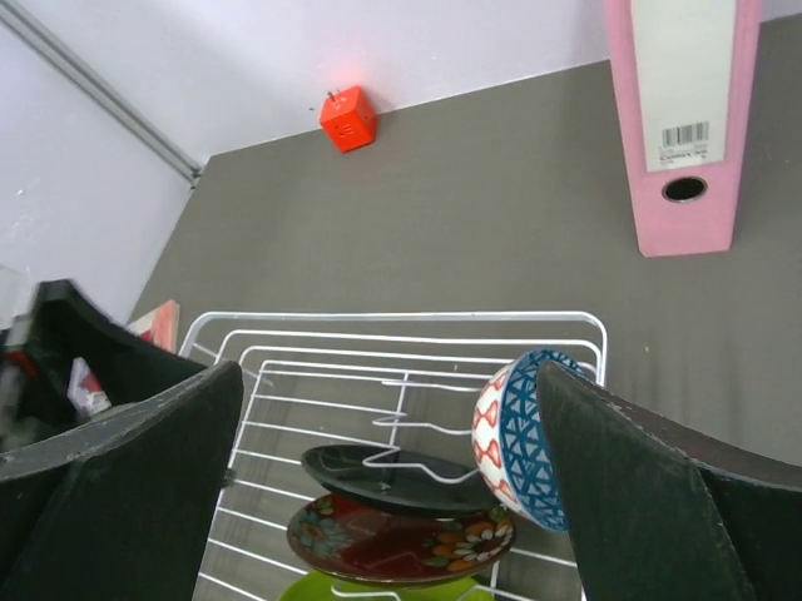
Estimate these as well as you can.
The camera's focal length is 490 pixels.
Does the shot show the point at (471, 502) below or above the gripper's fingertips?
Below.

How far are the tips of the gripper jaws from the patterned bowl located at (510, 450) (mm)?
167

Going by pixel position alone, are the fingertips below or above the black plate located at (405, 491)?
Above.

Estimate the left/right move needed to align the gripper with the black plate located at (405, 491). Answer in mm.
right by 7

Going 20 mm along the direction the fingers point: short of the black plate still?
Yes.

